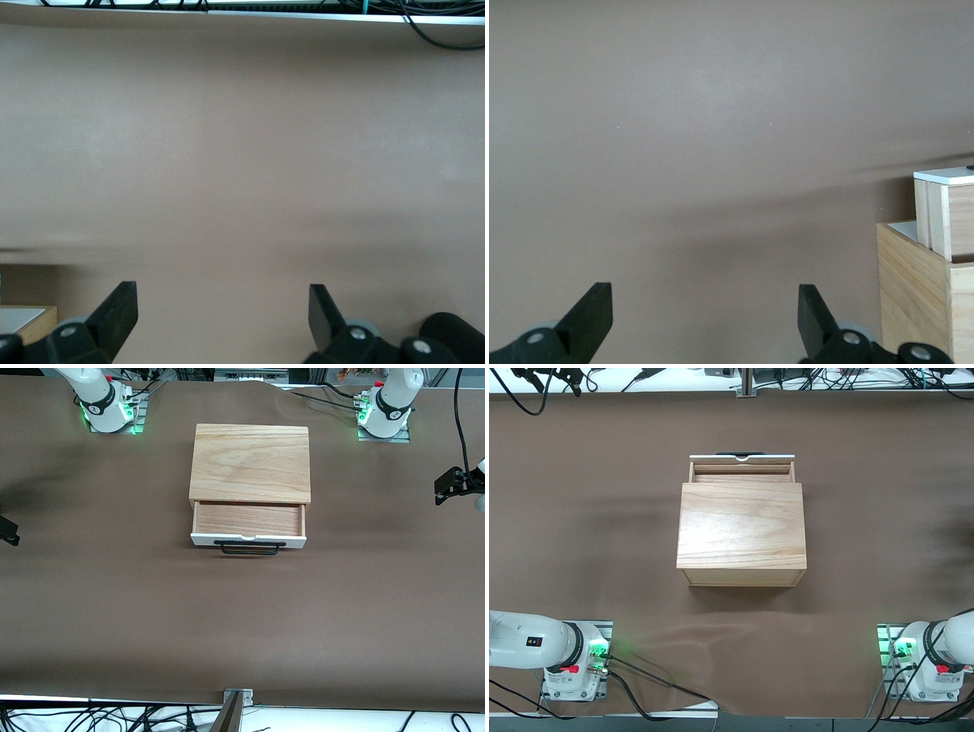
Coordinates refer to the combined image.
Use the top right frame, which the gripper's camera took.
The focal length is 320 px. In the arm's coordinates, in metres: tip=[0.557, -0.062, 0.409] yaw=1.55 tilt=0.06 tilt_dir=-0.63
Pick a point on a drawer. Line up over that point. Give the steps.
Drawer: at (954, 208)
Spot straight below the gripper: (728, 174)
Error right in the picture ~ 0.289 m
Error up in the picture ~ -0.024 m
Picture right, in the arm's axes = (cos(yaw), sin(yaw)) = (cos(1.55), sin(1.55)) = (0.021, 1.000)
Picture up, in the arm's axes = (-sin(yaw), cos(yaw)) = (-1.000, 0.021)
Move = error right * picture right + error up * picture up = 0.289 * (0.021, 1.000) + (-0.024) * (-1.000, 0.021) = (0.030, 0.288) m
Goal = tip + move = (0.557, -0.062) + (0.030, 0.288) = (0.587, 0.226) m
Length of the move = sqrt(0.030**2 + 0.288**2) = 0.290 m
Lined up to begin with (within 0.02 m)? 0.290 >= 0.02, so no
